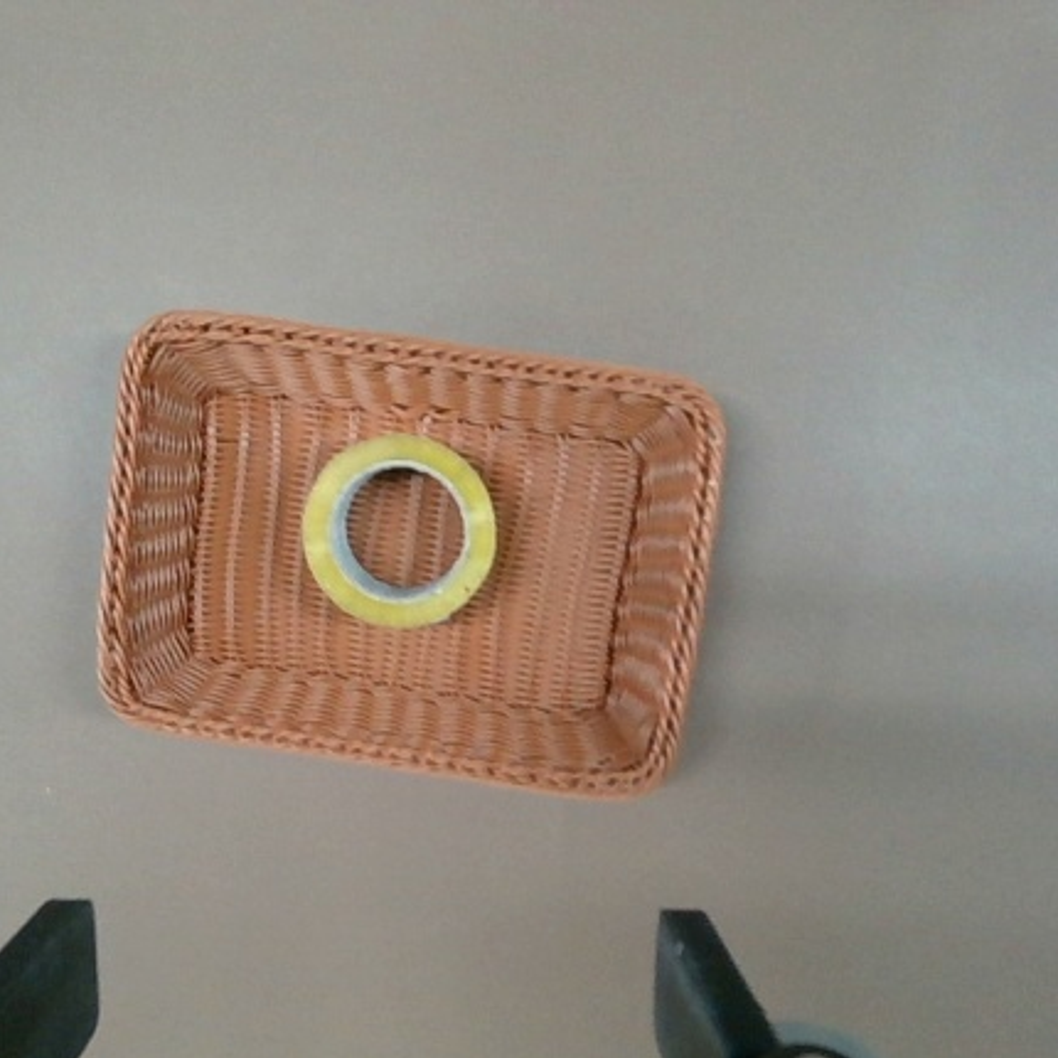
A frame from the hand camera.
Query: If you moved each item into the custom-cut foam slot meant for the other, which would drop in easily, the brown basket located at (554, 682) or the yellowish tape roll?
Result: the yellowish tape roll
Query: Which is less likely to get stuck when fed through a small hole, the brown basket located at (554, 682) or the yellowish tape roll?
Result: the yellowish tape roll
